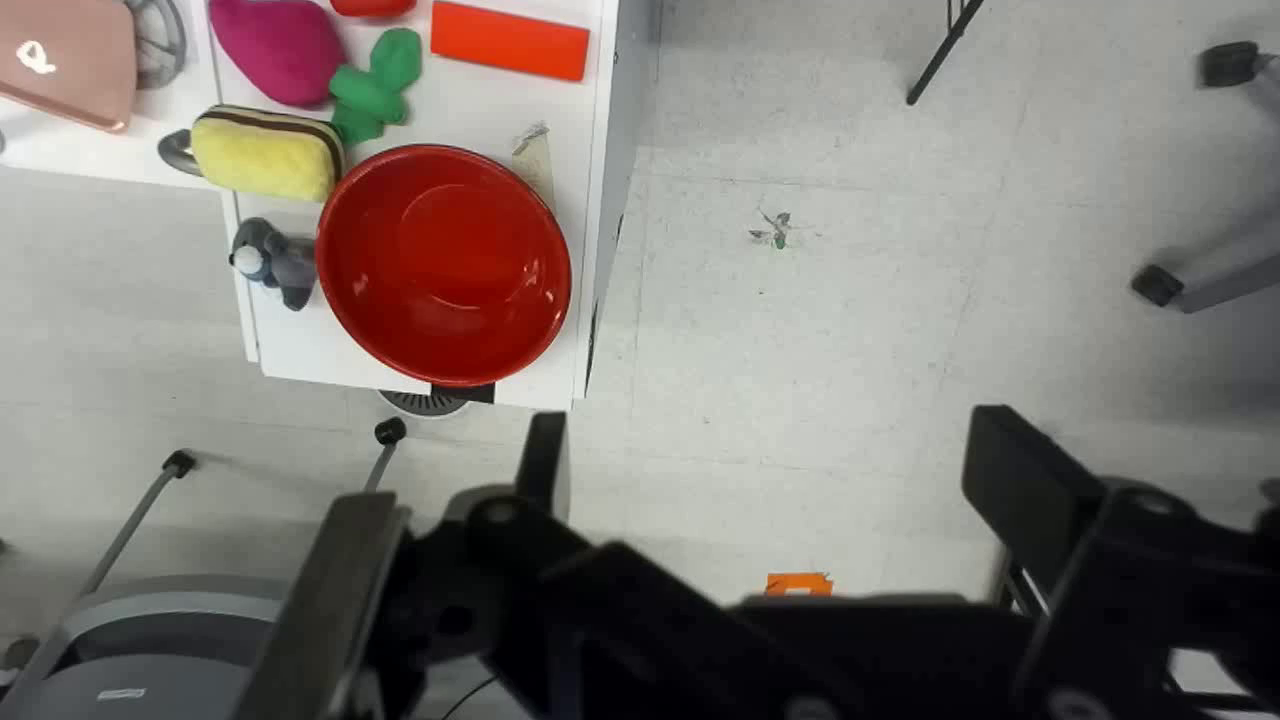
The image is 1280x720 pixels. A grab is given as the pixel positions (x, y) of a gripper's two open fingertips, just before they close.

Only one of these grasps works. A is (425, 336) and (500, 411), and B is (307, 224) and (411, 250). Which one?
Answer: B

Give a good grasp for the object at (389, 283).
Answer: [[501, 302], [554, 352]]

